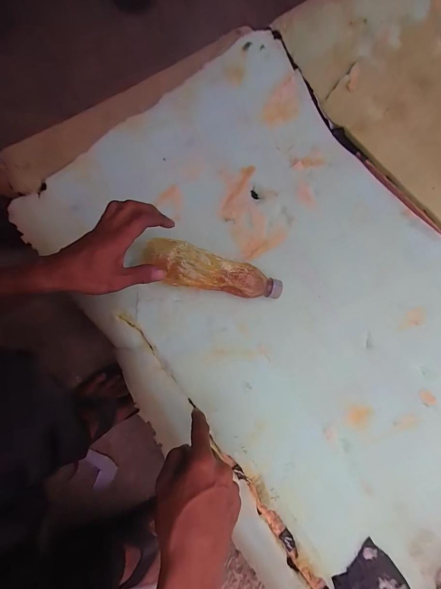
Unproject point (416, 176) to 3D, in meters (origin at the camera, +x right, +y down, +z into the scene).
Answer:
(0.402, -0.241, 0.556)

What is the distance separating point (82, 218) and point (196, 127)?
26.7 centimetres

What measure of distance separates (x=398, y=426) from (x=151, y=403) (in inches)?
15.15

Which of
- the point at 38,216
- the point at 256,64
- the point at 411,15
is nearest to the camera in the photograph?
the point at 38,216

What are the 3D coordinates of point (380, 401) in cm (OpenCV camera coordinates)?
(25.3, 16.9, 42.9)

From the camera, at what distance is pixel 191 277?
1.378 ft

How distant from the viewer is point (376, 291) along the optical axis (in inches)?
18.71

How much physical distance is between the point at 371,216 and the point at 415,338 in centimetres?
23.0

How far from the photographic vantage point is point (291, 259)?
0.487 meters

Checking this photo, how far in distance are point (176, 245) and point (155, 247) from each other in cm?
3.3

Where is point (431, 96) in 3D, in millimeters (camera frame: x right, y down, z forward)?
(471, -442, 606)

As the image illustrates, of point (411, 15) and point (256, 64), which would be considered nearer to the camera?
point (256, 64)

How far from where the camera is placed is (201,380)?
432 mm

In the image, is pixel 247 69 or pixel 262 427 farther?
pixel 247 69

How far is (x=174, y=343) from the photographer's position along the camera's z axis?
440mm

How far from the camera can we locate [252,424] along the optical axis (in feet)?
1.361

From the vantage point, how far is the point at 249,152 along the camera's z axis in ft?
1.707

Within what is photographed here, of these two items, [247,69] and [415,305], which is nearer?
[415,305]

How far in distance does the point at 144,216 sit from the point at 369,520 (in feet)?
1.706

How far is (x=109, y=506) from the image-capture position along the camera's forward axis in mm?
514

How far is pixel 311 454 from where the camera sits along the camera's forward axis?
0.410 metres

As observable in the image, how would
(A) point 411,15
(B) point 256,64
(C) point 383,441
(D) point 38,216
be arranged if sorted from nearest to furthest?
(C) point 383,441
(D) point 38,216
(B) point 256,64
(A) point 411,15

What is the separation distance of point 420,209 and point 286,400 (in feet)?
1.543
